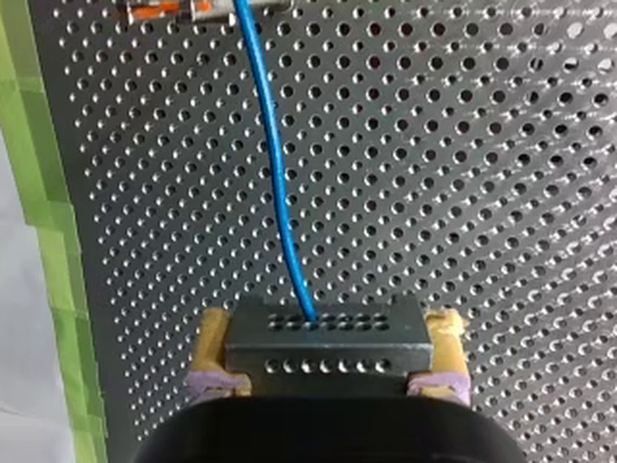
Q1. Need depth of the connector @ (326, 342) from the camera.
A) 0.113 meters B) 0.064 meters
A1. A

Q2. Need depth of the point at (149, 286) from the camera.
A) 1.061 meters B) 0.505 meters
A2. B

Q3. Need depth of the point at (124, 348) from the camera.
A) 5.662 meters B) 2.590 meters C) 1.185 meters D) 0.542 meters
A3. D

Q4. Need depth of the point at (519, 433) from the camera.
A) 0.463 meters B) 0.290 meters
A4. A

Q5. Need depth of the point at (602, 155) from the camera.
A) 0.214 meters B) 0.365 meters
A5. B

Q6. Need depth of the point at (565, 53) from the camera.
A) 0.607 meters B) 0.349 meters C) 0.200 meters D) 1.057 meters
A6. B

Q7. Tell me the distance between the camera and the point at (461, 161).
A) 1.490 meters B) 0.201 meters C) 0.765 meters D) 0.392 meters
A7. D

